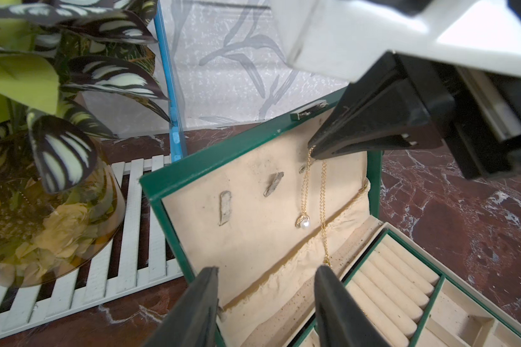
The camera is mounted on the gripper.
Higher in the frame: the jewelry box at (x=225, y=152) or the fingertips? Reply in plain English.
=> In the frame, the jewelry box at (x=225, y=152) appears higher than the fingertips.
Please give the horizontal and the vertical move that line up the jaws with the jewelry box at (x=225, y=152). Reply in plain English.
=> Approximately 2.4 centimetres left and 3.2 centimetres up.
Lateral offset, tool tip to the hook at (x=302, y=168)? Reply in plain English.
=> Maybe 3.3 centimetres right.
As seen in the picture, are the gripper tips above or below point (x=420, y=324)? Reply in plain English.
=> In the picture, the gripper tips are above point (x=420, y=324).
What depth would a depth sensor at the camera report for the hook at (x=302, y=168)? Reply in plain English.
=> It's 18.8 centimetres away.
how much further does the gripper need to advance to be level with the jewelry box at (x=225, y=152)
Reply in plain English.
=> Around 5.5 centimetres to go.
